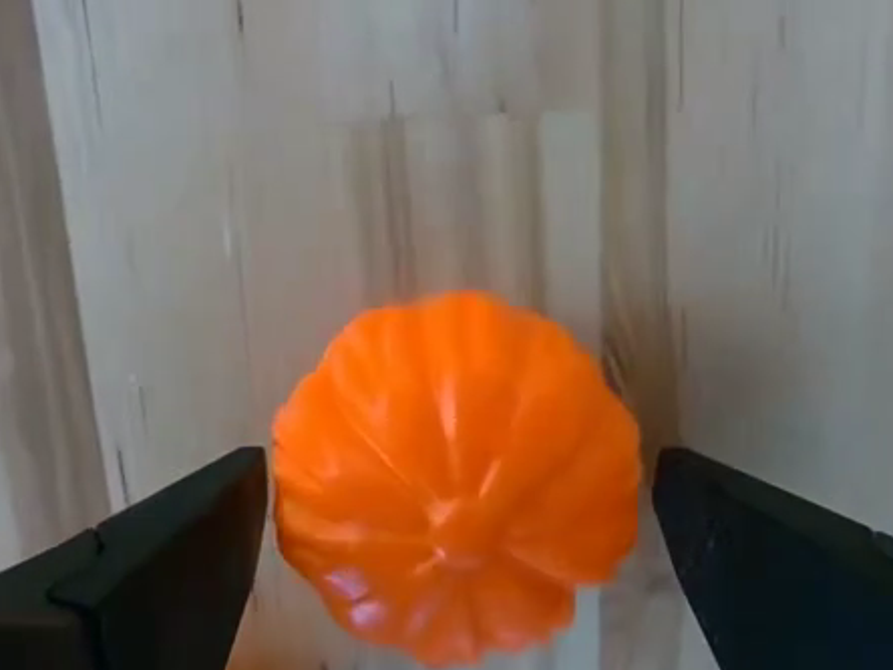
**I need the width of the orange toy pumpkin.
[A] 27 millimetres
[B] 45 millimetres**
[B] 45 millimetres

